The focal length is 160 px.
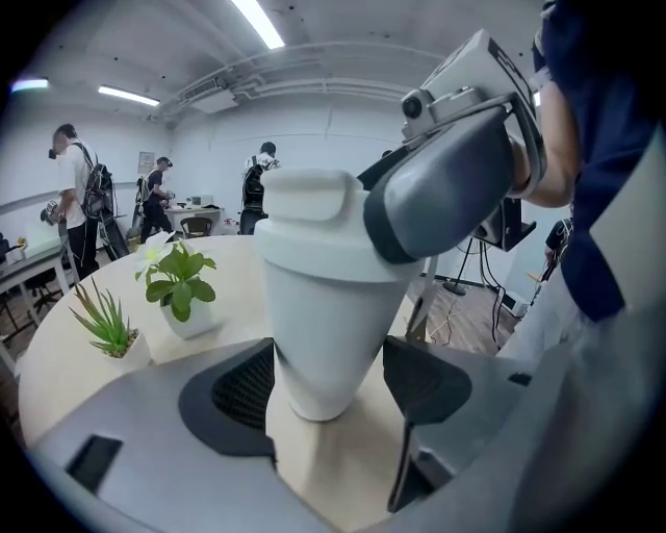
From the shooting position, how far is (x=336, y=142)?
2246 millimetres

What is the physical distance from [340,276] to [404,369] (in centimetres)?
6.0

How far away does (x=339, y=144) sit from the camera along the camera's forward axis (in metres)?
2.25

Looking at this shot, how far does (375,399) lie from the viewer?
146mm

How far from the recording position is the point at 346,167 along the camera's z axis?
236.7 cm

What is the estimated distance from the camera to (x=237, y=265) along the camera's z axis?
0.42 m

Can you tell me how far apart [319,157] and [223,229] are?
2.44m

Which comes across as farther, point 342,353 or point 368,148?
point 368,148

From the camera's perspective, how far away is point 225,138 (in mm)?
2336

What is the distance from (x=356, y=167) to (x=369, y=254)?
2832 millimetres

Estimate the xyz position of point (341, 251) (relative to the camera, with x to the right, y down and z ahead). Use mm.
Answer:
(3, -3, 43)

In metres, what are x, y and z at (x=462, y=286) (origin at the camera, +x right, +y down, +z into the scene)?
(2.629, 0.468, 2.615)

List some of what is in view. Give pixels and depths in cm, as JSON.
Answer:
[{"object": "white tapered plastic bottle", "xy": [313, 311], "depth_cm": 5.7}]

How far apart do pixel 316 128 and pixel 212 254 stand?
2.87m

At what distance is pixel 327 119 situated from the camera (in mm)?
2124

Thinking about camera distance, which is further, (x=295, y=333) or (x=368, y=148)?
(x=368, y=148)

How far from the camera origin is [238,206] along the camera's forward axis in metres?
2.75

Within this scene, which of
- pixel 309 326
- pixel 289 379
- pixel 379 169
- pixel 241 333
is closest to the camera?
pixel 309 326
